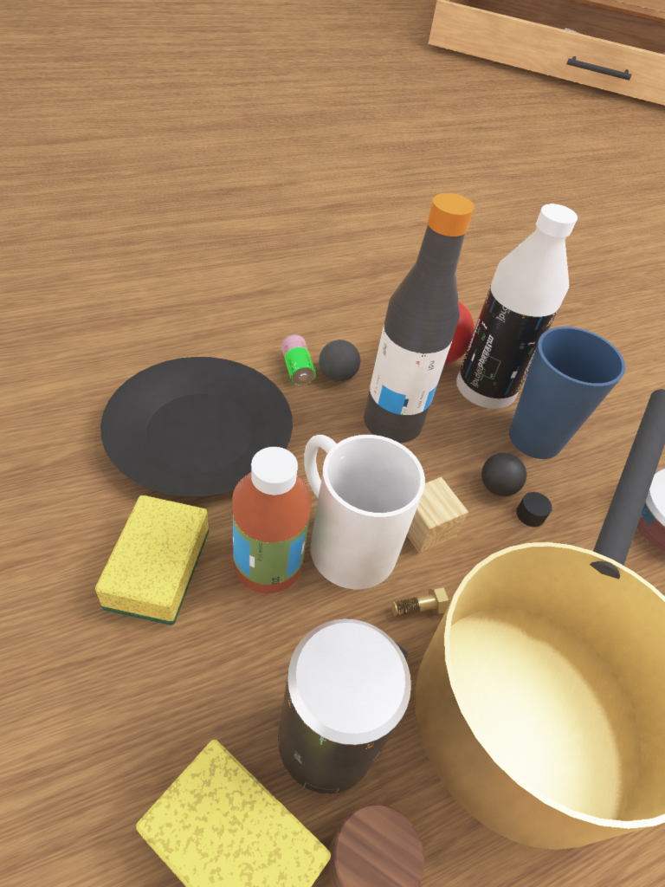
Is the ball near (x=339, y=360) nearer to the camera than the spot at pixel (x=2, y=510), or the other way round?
the spot at pixel (x=2, y=510)
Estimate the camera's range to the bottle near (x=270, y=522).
approx. 413 millimetres
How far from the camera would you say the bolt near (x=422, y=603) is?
approx. 476 millimetres
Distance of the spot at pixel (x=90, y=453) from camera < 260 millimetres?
nope
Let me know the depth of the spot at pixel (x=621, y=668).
approx. 461 millimetres
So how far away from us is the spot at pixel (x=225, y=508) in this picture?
approx. 529 millimetres
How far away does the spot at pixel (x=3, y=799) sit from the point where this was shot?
approx. 376 millimetres
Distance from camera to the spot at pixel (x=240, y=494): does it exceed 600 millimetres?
nope
